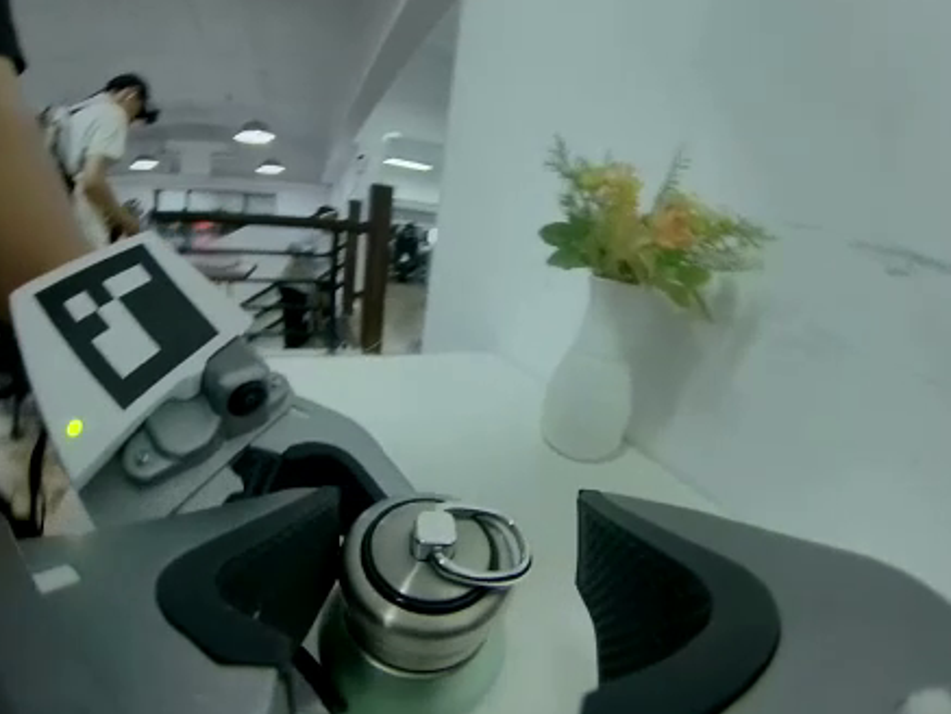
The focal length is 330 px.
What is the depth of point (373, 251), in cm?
200.2
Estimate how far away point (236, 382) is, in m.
0.101
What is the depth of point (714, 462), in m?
0.291
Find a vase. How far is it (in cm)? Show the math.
Pixel: (586, 416)
Edge pixels: (561, 361), (633, 380)
Span in the image = √((633 − 561)² + (380 − 361)²) = 74 px
Real span ≈ 8.0 cm
Depth = focal length × real span / span in the image = 330 × 8.0 / 74 = 35.7 cm
